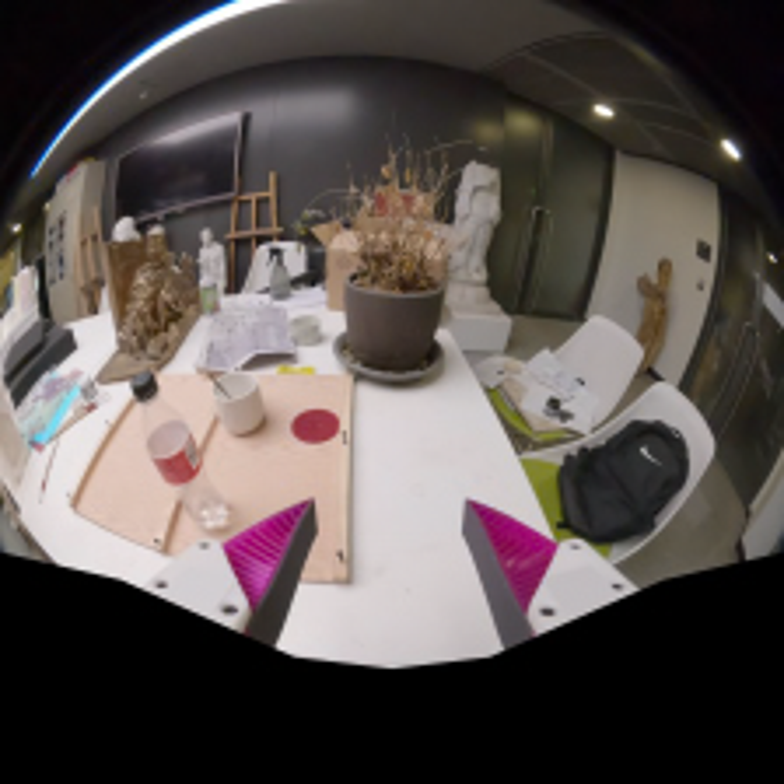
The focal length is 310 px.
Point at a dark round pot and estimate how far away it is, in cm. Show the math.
Location: (386, 330)
Endpoints: (348, 321), (435, 331)
Span in the image = √((435 - 348)² + (331 - 321)²) = 88 px
Physical span ≈ 19.0 cm
Distance = focal length × physical span / span in the image = 310 × 19.0 / 88 = 66.9 cm
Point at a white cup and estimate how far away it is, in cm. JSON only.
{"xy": [239, 411], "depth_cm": 46.7}
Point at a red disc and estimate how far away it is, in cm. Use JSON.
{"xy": [316, 425], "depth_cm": 54.9}
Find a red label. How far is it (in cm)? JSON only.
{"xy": [176, 470], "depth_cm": 26.5}
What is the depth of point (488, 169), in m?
1.710
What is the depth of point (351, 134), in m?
1.811
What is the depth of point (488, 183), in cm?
176.7
